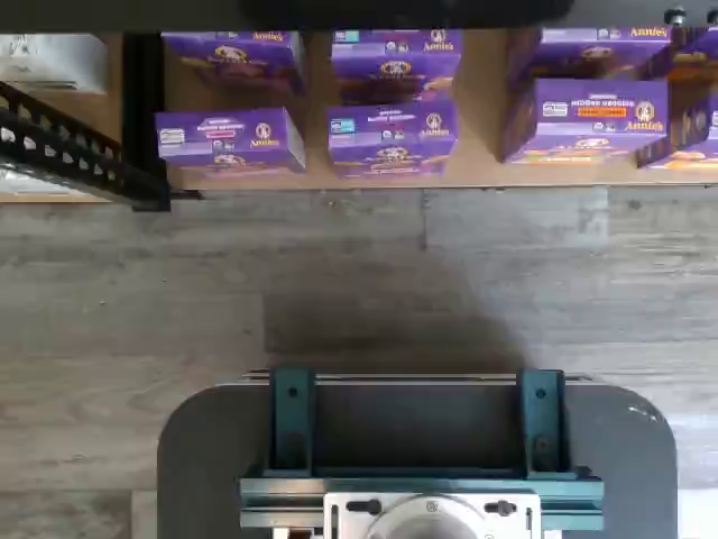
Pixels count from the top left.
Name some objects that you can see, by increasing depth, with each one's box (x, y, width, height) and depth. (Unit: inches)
- black metal shelf frame: [0, 35, 171, 176], 24.4 in
- purple box: [504, 79, 165, 85], 28.3 in
- purple box: [329, 100, 129, 77], 28.3 in
- purple box: [156, 108, 149, 68], 28.3 in
- purple box: [507, 26, 164, 58], 29.4 in
- purple box: [331, 29, 131, 75], 29.6 in
- purple box: [637, 94, 81, 77], 30.1 in
- purple box: [647, 27, 71, 55], 30.4 in
- purple box: [162, 31, 143, 62], 31.2 in

